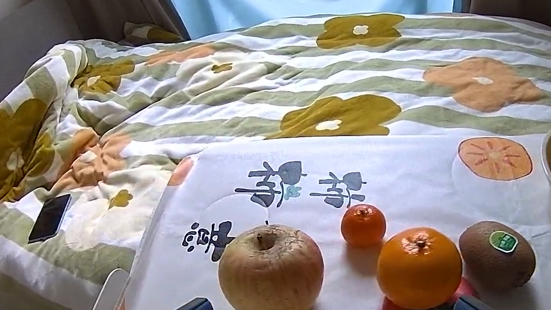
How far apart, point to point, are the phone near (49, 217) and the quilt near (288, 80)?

0.691 m

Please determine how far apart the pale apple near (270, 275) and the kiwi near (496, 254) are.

0.159 m

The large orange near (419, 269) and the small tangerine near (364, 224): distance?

0.072 m

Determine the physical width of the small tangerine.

0.038 m

